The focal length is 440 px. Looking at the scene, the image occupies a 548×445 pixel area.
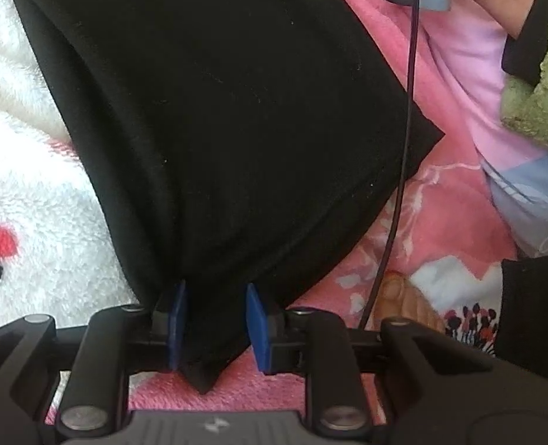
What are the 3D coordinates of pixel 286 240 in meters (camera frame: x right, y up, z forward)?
(0.005, -0.008, 0.186)

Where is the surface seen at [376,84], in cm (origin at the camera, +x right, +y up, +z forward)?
(6.4, 8.3, 25.4)

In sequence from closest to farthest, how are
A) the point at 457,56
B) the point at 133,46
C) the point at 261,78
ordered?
the point at 133,46, the point at 261,78, the point at 457,56

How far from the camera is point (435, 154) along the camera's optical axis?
322 millimetres

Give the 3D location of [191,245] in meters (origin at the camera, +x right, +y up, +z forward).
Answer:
(-0.030, -0.008, 0.156)

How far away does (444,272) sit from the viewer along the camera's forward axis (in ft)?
1.041

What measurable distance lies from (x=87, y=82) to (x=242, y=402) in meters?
0.134

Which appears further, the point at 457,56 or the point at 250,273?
the point at 457,56

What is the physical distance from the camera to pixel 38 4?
0.135 metres

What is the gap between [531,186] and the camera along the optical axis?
0.332m

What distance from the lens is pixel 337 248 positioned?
21.4 centimetres

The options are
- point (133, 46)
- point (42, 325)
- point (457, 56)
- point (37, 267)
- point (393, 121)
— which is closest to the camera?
point (42, 325)

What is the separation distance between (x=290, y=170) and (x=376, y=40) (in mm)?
167

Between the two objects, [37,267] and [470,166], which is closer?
[37,267]

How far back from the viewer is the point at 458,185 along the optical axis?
1.099 feet

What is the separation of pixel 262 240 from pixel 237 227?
0.045 feet

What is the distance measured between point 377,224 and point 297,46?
0.361 feet

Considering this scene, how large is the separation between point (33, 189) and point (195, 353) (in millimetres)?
80

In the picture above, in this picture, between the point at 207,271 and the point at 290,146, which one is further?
the point at 290,146

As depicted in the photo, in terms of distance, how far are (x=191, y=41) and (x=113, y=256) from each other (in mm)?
97

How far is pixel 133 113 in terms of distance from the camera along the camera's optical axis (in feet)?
0.489

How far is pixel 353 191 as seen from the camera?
0.737ft

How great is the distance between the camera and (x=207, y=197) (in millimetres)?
164
